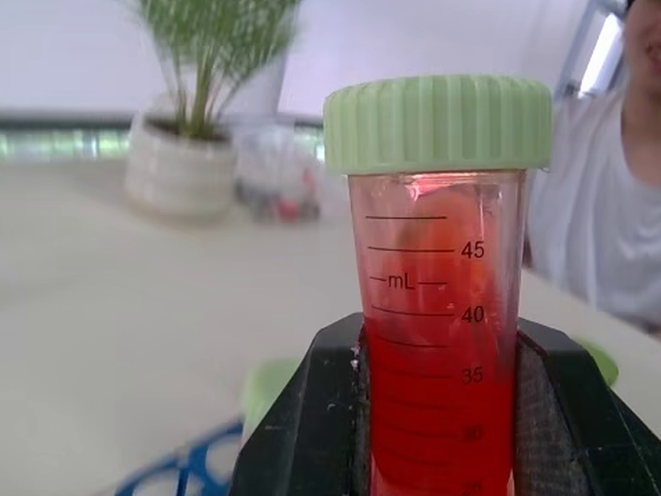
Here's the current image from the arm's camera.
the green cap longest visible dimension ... 33 millimeters
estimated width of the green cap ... 12 millimeters
